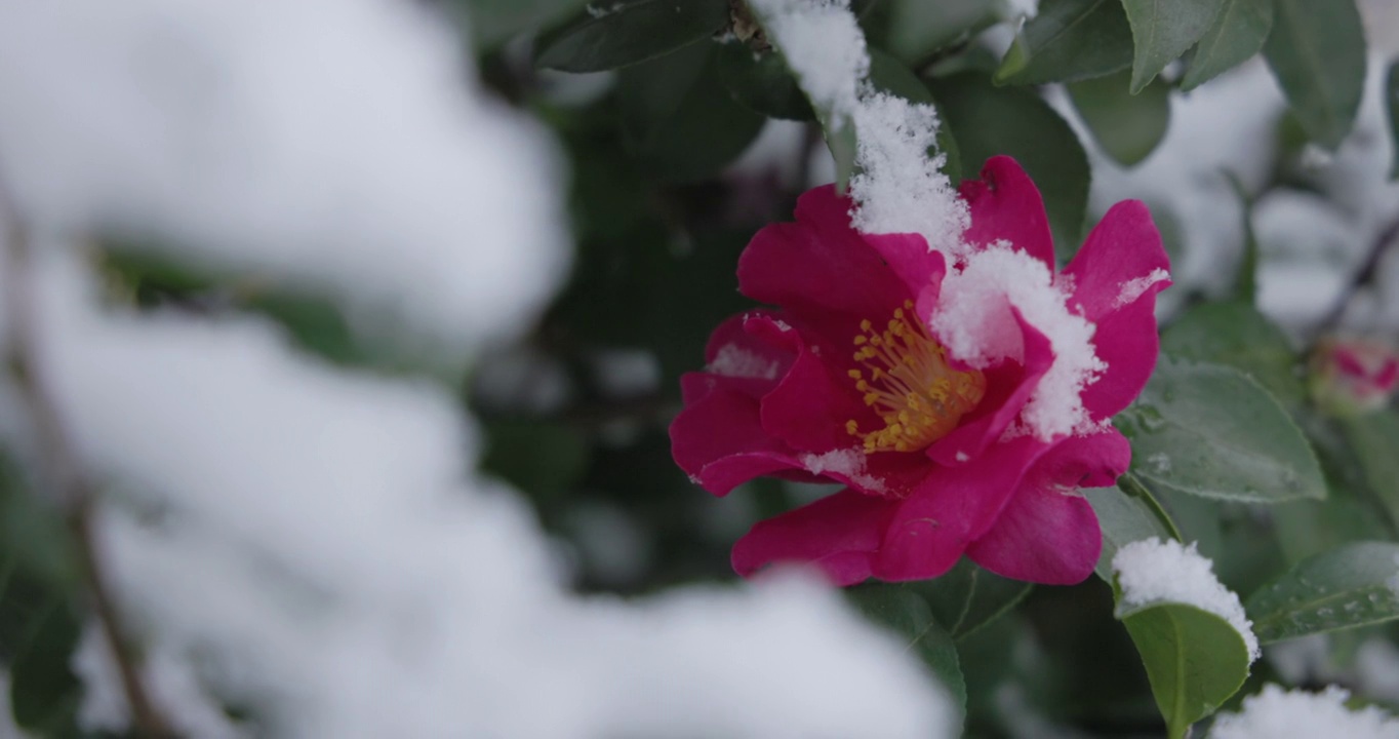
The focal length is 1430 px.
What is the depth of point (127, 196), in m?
0.13
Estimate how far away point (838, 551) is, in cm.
18.8
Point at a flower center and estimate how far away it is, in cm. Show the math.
Pixel: (910, 385)
Opposite edges: (888, 322), (930, 442)
Apparent size = sqrt((930 - 888)**2 + (442 - 322)**2) = 127 px
Actual size ~ 1.9 cm
Depth = focal length * actual size / apparent size = 1430 * 1.9 / 127 = 21.4 cm
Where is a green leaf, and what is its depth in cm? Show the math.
Pixel: (1217, 437)
Opposite edges: (1136, 403), (1324, 481)
Apparent size = sqrt((1324 - 1136)**2 + (481 - 403)**2) = 204 px
Actual size ~ 3.1 cm
Depth = focal length * actual size / apparent size = 1430 * 3.1 / 204 = 21.7 cm
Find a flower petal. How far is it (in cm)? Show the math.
Pixel: (1119, 301)
Opposite edges: (1114, 413), (1125, 200)
Apparent size = sqrt((1125 - 1114)**2 + (413 - 200)**2) = 213 px
Actual size ~ 2.9 cm
Depth = focal length * actual size / apparent size = 1430 * 2.9 / 213 = 19.5 cm
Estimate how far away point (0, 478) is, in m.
0.15
